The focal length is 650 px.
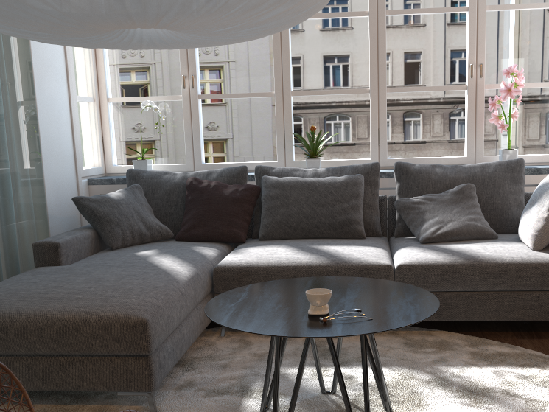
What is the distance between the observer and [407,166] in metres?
4.16

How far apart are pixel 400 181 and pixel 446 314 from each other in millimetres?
1119

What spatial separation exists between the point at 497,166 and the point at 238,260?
179cm

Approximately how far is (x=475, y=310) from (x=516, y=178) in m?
1.15

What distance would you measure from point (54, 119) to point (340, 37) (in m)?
56.9

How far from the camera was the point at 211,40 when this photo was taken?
104 inches

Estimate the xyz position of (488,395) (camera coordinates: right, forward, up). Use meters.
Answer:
(0.86, 2.55, -0.76)

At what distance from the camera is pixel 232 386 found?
2.78m

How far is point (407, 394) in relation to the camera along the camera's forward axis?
2.60 m

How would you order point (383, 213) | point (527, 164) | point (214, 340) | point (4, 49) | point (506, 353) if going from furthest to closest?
point (527, 164) → point (383, 213) → point (4, 49) → point (214, 340) → point (506, 353)

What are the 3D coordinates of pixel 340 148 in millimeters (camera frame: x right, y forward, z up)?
(5997, 59724, 5213)

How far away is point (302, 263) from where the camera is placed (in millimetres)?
3409

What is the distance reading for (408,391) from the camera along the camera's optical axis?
2.63 meters

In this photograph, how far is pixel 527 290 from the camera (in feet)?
10.6

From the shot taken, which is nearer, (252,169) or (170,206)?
(170,206)

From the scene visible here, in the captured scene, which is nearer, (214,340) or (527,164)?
(214,340)

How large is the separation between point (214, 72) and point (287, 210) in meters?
59.2

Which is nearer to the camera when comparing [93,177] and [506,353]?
[506,353]

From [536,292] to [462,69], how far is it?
2172 inches

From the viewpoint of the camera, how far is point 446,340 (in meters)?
3.28

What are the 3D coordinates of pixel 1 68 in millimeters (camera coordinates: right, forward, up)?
(-1490, 3726, 749)

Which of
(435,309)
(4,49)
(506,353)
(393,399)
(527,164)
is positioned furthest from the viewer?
(527,164)

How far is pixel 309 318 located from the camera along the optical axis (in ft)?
7.03
